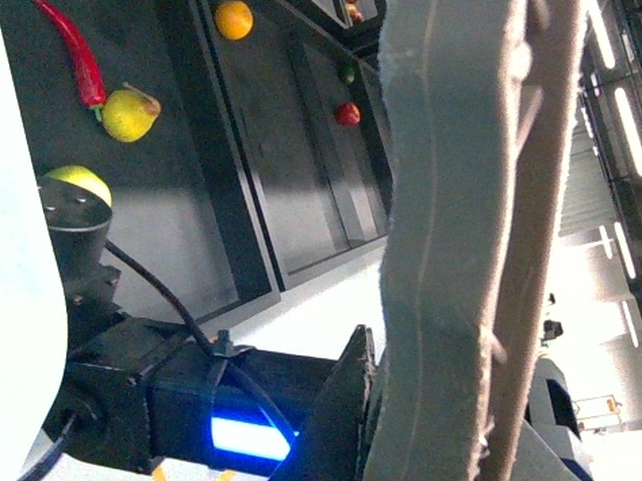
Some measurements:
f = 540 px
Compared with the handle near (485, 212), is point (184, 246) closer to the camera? no
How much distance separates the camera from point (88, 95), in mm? It's about 697 millimeters away.
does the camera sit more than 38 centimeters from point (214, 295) yes
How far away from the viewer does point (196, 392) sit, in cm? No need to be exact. Point (196, 392) sits about 26 centimeters away.
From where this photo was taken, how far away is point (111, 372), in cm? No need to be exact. Around 27 centimeters.
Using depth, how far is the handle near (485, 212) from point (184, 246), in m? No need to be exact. Roughly 0.81 meters in a straight line.
